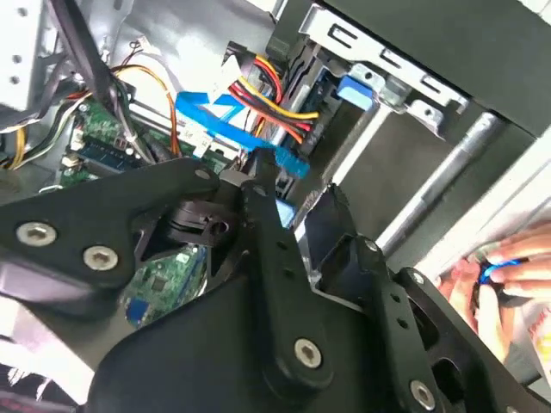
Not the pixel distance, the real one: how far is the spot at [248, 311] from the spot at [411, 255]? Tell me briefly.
The distance is about 14.2 cm.

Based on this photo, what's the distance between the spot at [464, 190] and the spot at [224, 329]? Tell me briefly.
I get 15.0 cm.

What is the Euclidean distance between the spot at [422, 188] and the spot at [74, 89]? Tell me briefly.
About 26.6 cm.

